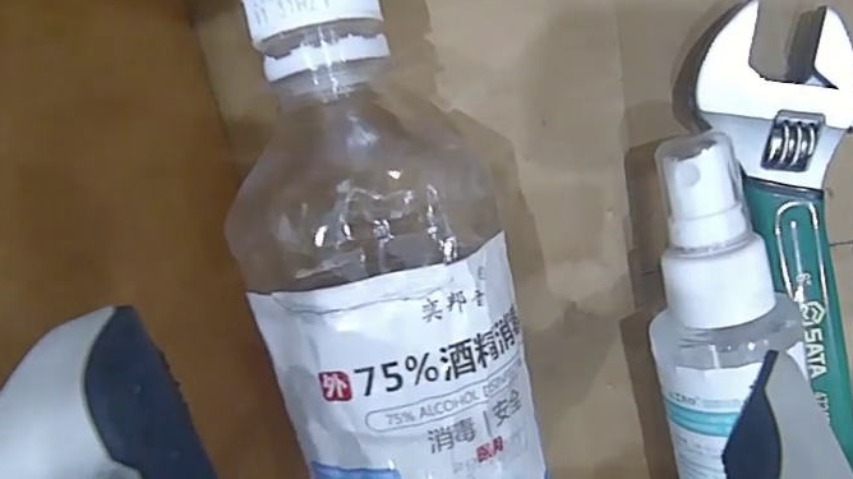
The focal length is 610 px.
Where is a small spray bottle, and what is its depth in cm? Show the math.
Position in the image: (723, 319)
Endpoints: (657, 370), (801, 341)
Size in pixels = sqrt((801 - 657)**2 + (370 - 341)**2) = 147 px
Real size ~ 3.8 cm
Depth = focal length * real size / size in pixels = 610 * 3.8 / 147 = 15.8 cm
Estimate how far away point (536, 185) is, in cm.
18.2
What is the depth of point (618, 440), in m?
0.209
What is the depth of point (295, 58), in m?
0.138
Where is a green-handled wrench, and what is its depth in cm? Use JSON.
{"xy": [785, 127], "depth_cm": 15.9}
